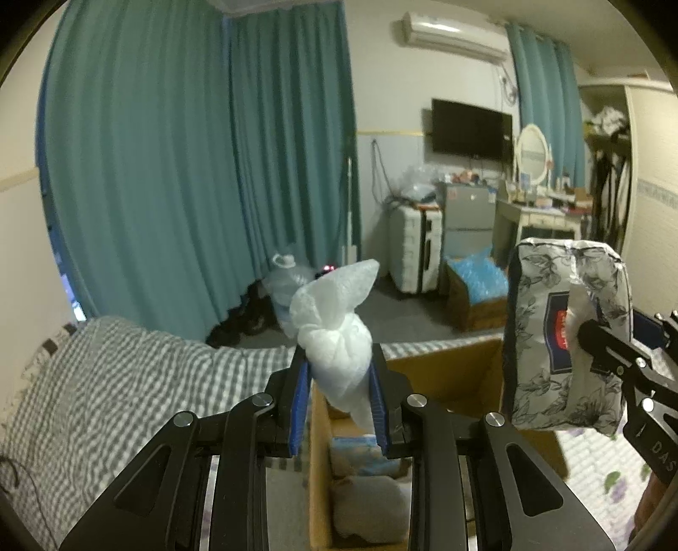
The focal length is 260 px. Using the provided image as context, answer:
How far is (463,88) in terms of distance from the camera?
1.424 meters

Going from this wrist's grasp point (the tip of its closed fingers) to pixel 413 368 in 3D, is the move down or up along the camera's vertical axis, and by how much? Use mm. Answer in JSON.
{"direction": "down", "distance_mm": 57}

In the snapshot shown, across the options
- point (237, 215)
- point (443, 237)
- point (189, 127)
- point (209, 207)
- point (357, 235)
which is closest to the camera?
point (189, 127)

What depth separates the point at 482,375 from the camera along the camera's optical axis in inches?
11.25

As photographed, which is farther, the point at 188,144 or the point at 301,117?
the point at 301,117

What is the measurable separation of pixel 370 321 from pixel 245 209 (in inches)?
50.09

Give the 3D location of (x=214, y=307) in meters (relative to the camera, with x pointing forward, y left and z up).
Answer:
(1.502, 0.762, -0.138)

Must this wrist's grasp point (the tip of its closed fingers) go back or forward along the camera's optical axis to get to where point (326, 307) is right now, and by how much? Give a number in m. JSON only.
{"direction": "back", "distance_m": 0.022}

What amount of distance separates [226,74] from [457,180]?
1904 mm

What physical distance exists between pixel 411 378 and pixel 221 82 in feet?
6.889

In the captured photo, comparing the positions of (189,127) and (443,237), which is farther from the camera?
(443,237)

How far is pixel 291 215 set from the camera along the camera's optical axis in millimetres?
2013

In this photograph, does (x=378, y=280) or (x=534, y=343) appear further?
(x=378, y=280)

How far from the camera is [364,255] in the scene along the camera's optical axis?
6.908 ft

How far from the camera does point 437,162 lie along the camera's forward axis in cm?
172.2

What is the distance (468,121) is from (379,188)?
0.903 metres

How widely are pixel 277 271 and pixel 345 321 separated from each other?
4.615 feet

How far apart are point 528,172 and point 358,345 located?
2403 millimetres

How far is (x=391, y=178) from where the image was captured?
5.967 ft

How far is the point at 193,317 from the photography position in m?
1.258

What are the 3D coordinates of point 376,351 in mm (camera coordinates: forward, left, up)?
(111, -17, -29)

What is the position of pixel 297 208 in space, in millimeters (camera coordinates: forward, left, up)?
(1996, 308, 607)

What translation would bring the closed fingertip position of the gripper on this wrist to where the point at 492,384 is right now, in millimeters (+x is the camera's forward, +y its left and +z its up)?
(138, -196, -89)

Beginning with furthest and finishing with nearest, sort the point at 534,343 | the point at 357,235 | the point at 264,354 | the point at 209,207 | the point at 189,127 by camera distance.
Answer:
1. the point at 357,235
2. the point at 209,207
3. the point at 189,127
4. the point at 264,354
5. the point at 534,343

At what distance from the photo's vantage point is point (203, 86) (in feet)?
3.704

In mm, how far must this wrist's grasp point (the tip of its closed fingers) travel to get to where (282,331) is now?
1546

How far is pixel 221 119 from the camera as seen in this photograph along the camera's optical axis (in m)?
1.446
